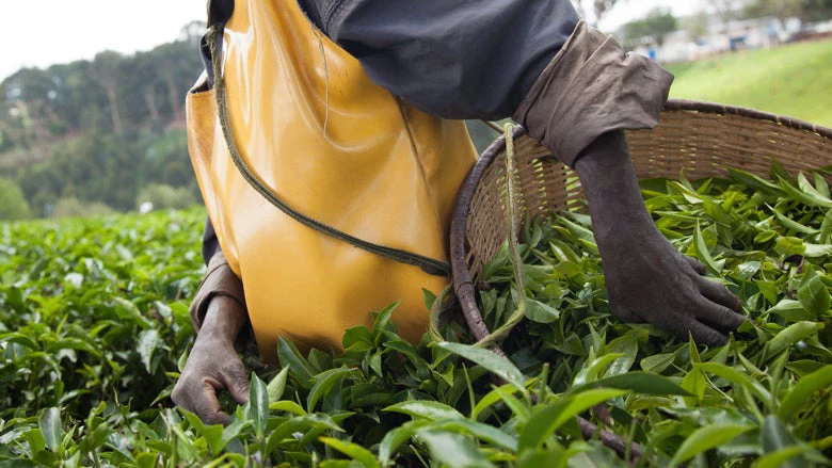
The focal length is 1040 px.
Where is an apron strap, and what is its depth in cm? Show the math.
Pixel: (280, 203)
Endpoints: (205, 38), (437, 275)
Size in the image = √((437 − 205)² + (275 − 38)²) = 332 px
Actual size ≈ 32.6 cm
Distance = focal length × actual size / size in the image = 1040 × 32.6 / 332 = 102.1 cm
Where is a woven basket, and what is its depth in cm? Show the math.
Pixel: (652, 158)
Endpoints: (453, 225), (831, 129)
Size in the image = √((831 − 453)² + (225 − 129)²) = 390 px
Actual size ≈ 46.3 cm
Distance = focal length × actual size / size in the image = 1040 × 46.3 / 390 = 123.5 cm
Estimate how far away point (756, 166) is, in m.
1.256
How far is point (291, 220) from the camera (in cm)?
101.5
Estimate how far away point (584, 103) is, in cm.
88.3
